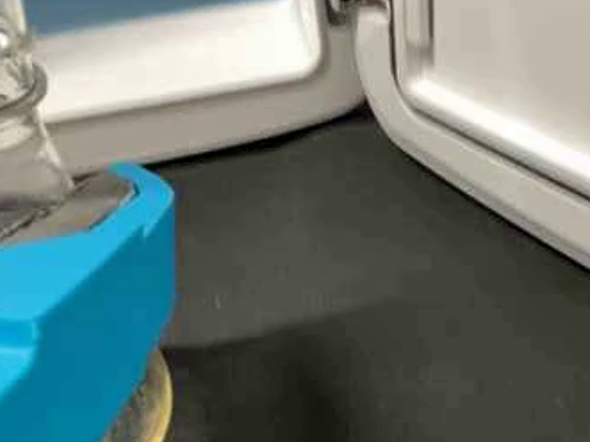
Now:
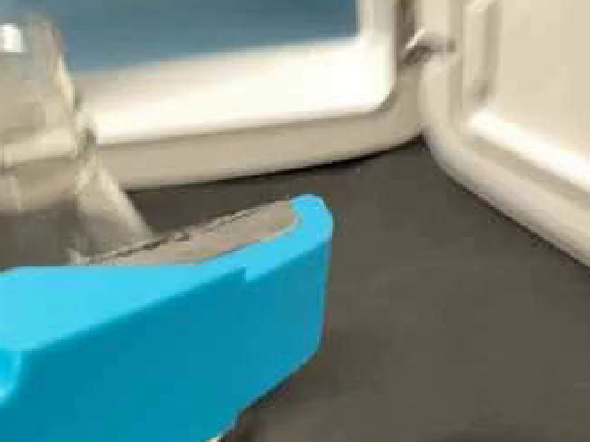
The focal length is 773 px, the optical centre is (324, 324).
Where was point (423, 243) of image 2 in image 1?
[368, 228]
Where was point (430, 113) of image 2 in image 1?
[372, 74]
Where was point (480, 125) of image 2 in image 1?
[427, 86]
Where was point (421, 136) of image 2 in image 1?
[365, 102]
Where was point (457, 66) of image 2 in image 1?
[398, 16]
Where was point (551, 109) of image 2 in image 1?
[503, 69]
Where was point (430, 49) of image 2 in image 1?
out of view
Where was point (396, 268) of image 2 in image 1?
[339, 260]
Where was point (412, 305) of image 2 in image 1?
[357, 305]
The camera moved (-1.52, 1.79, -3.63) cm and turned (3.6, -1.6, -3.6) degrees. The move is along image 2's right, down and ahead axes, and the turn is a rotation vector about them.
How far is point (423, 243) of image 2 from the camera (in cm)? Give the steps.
In image 1: (368, 228)
Lens distortion: small
Without the rotation = (368, 228) rotated by (-3.6, 1.6, 3.6) degrees = (394, 280)
Parallax in y = 280 − 243 = 37 px
Pixels from centre = 280 − 324 = -44 px
Depth = (focal length × move down − pixels from centre × move ahead) ÷ parallax = (773 × 1.79 − (-44) × (-3.63)) ÷ 37 = (1383.67 − 159.72) ÷ 37 = 1223.95 ÷ 37 = 33.1 cm
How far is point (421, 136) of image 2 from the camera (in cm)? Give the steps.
In image 1: (365, 102)
Lens distortion: small
Without the rotation = (365, 102) rotated by (-3.6, 1.6, 3.6) degrees = (398, 157)
Parallax in x = 398 − 421 = -23 px
Pixels from centre = 398 − 324 = 74 px
Depth = (focal length × move right − pixels from centre × move ahead) ÷ parallax = (773 × (-1.52) − 74 × (-3.63)) ÷ (-23) = (-1174.96 − (-268.62)) ÷ (-23) = -906.34 ÷ (-23) = 39.4 cm
